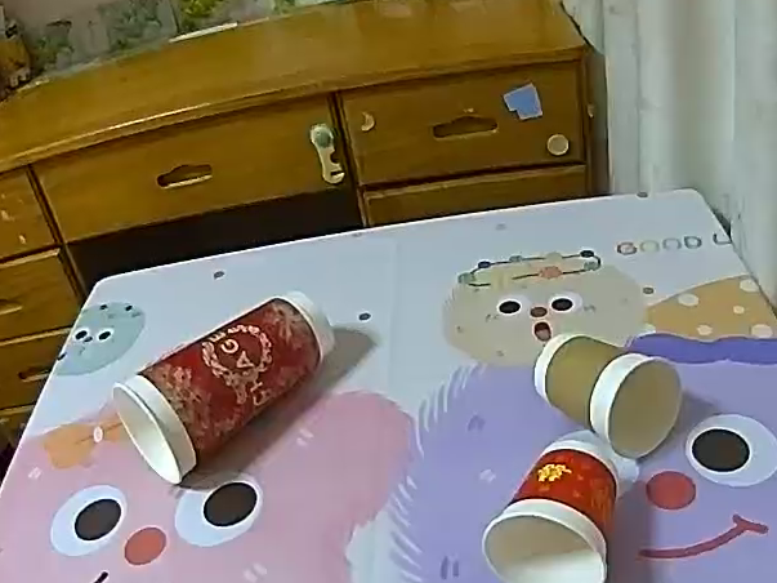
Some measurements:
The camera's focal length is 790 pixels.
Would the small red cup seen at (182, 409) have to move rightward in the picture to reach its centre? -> yes
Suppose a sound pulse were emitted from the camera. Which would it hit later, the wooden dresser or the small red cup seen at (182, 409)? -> the wooden dresser
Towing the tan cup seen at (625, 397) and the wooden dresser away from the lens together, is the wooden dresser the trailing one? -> no
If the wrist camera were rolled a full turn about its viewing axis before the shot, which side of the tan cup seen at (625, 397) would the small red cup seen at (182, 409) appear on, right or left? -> left
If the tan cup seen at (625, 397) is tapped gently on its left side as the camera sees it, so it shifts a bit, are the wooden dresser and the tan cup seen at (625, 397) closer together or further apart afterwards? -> further apart
